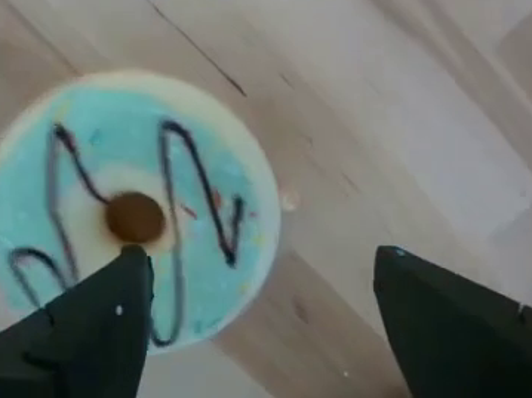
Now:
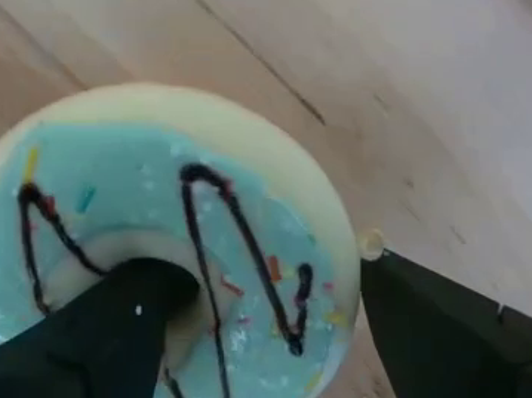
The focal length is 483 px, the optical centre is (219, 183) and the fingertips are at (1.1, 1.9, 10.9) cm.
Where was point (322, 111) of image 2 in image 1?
[244, 88]
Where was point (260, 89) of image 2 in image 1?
[199, 72]
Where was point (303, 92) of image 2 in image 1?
[231, 74]
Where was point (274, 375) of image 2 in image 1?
[216, 280]
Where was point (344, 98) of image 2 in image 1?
[260, 78]
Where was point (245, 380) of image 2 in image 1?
[194, 285]
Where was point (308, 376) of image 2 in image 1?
[241, 283]
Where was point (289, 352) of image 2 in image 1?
[226, 264]
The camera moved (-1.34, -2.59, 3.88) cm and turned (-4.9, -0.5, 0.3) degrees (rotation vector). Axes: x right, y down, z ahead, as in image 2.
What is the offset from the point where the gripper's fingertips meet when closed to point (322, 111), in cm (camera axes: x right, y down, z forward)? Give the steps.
In image 1: (244, 88)
Lens distortion: small
With the camera's turn undone = (244, 88) rotated by (4.9, 0.5, -0.3) degrees = (248, 44)
Disparity in x = 248 − 322 = -74 px
Pixels from centre = 248 − 219 = 29 px
Depth = (focal length × move right − pixels from centre × move ahead) ÷ disparity = (483 × (-1.34) − 29 × 3.88) ÷ (-74) = (-647.22 − 112.52) ÷ (-74) = -759.74 ÷ (-74) = 10.3 cm
Right of the camera = (x − centre x) × depth ÷ focal length = (322 − 219) × 10.3 ÷ 483 = 2.2 cm
Down from the camera = (y − centre y) × depth ÷ focal length = (111 − 183) × 10.3 ÷ 483 = -1.5 cm
Offset = (right, down, depth) − fingertips = (2.2, -1.5, 10.3) − (1.1, 1.9, 10.9) = (1.1, -3.4, -0.6) cm
Would the fingertips close on that exact spot? no
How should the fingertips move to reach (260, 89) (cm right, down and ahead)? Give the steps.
In image 1: (199, 72)
Lens distortion: small
With the camera's turn undone = (199, 72) rotated by (4.9, 0.5, -0.3) degrees = (202, 28)
Disparity in y = 28 − 89 = -61 px
Pixels from centre = 28 − 183 = -155 px
Depth = (focal length × move down − pixels from centre × move ahead) ÷ disparity = (483 × (-2.59) − (-155) × 3.88) ÷ (-61) = (-1250.97 − (-601.4)) ÷ (-61) = -649.57 ÷ (-61) = 10.6 cm
Right of the camera = (x − centre x) × depth ÷ focal length = (260 − 219) × 10.6 ÷ 483 = 0.9 cm
Down from the camera = (y − centre y) × depth ÷ focal length = (89 − 183) × 10.6 ÷ 483 = -2.1 cm
Offset = (right, down, depth) − fingertips = (0.9, -2.1, 10.6) − (1.1, 1.9, 10.9) = (-0.2, -4.0, -0.3) cm
Would the fingertips close on that exact spot? no
